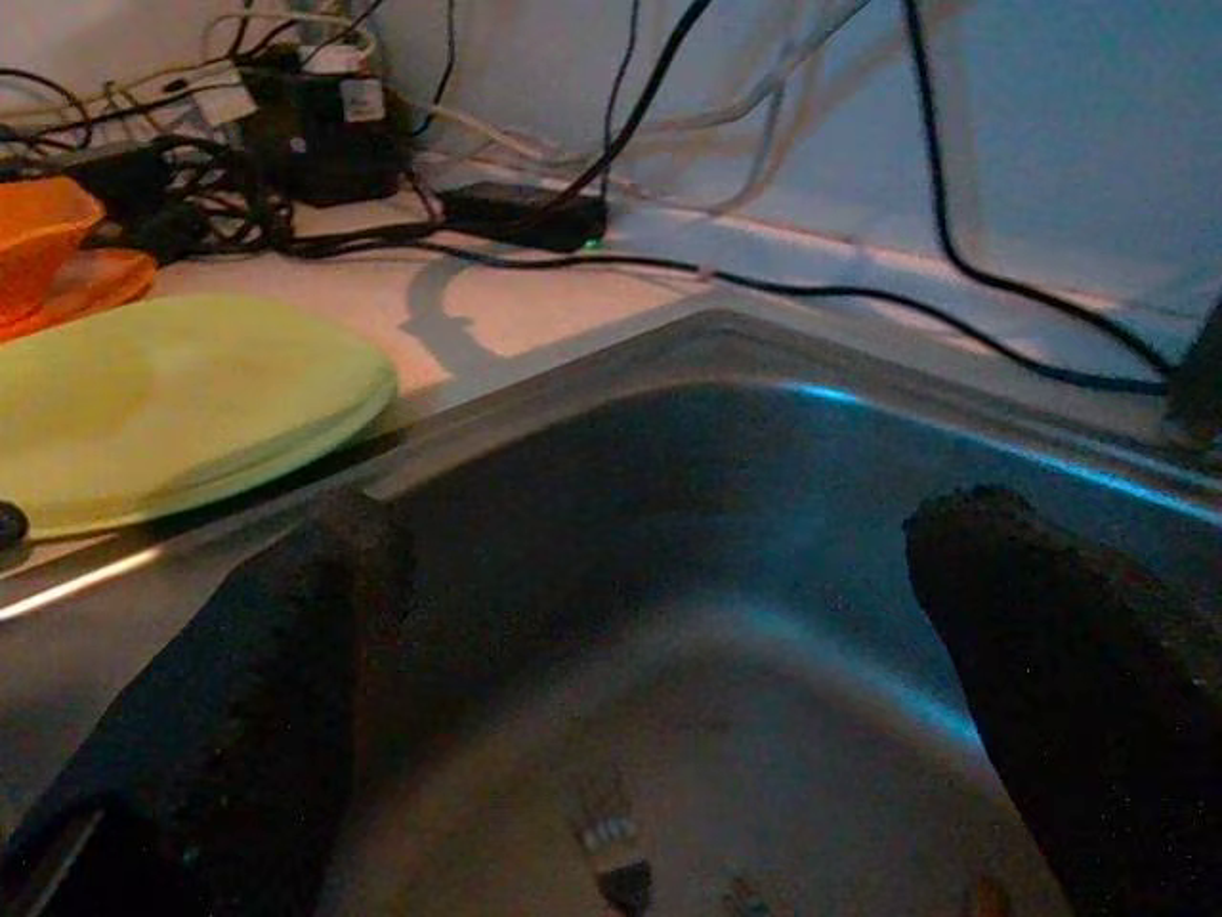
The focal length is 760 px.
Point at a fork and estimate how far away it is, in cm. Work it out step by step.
Position in the image: (604, 831)
Edge pixels: (585, 855), (636, 839)
Size in pixels = √((636 - 585)² + (855 - 839)²) = 53 px
True size ≈ 2.6 cm
Distance from the camera = focal length × true size / size in pixels = 760 × 2.6 / 53 = 37.3 cm
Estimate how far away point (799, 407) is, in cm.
40.4
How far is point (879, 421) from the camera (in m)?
0.38
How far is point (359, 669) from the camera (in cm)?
8.0
